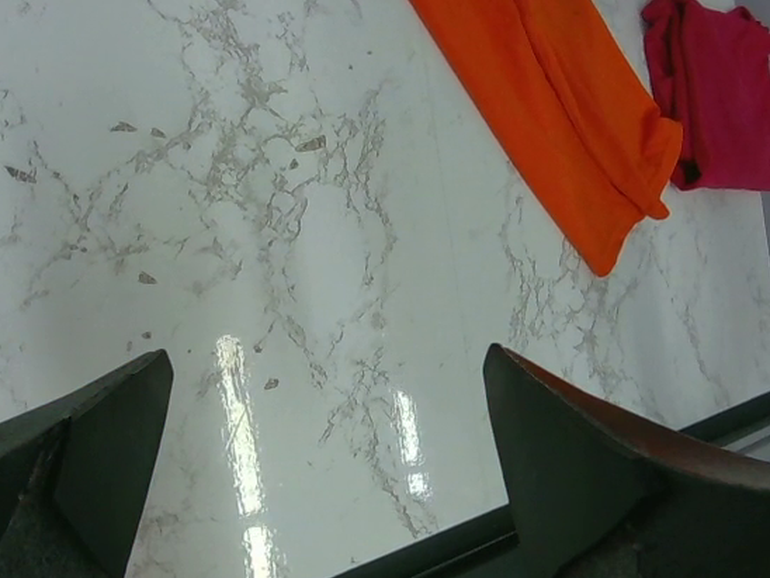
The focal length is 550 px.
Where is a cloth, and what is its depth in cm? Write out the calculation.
Position in the image: (708, 55)
Endpoints: (707, 9), (707, 186)
Apparent size = 186 - 9 = 177 px
Real size ≈ 19.3 cm
Distance from the camera = focal length * real size / apparent size = 550 * 19.3 / 177 = 60.0 cm
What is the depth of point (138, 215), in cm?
33.0
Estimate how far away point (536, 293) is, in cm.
48.6
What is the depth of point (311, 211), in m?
0.39
